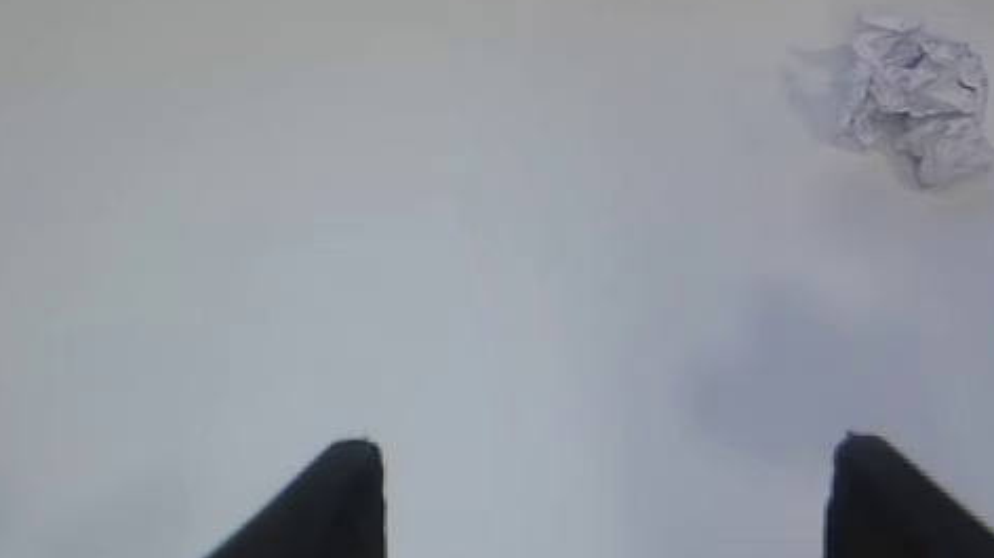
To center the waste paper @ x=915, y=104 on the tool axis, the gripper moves 13.8 cm to the right and 3.4 cm down.
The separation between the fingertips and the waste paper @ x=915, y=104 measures 36.8 cm.
